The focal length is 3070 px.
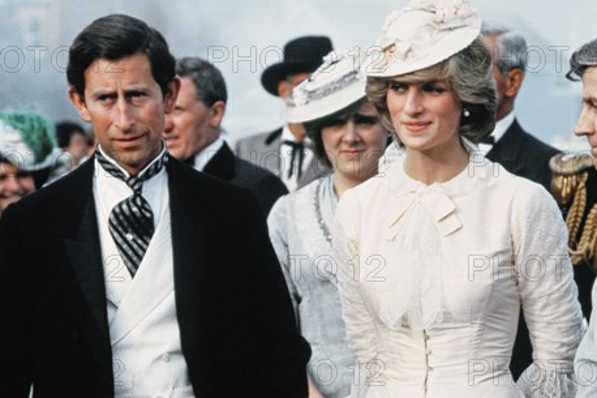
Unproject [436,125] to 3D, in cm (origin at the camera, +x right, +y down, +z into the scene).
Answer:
(40, -21, 903)

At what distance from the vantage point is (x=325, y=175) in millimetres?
12195

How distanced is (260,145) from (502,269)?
8602mm

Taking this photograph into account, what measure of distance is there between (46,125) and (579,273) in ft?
10.3

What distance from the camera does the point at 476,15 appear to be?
942 centimetres

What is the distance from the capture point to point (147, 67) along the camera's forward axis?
895 centimetres

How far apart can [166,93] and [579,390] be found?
1.54m

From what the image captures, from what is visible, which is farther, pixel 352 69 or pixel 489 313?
pixel 352 69

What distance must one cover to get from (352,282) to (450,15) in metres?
0.87

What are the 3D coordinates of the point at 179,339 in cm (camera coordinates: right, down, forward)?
(-33, 39, 861)

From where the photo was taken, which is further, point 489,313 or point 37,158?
point 37,158

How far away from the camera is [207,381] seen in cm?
859

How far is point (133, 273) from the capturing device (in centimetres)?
865

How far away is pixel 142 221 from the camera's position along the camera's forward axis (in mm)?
8779

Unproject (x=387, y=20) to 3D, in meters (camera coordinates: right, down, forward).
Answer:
(0.28, -0.55, 9.55)

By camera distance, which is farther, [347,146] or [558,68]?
[558,68]

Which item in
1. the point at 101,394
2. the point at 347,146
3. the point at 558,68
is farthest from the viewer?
the point at 558,68

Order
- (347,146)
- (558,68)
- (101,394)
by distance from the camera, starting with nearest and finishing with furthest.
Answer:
(101,394), (347,146), (558,68)

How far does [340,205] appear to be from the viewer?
9.43m

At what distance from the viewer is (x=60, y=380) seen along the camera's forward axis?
8.61 metres

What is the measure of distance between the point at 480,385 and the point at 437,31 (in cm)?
111

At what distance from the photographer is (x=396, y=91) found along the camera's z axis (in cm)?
923

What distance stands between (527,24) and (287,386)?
8.01 metres
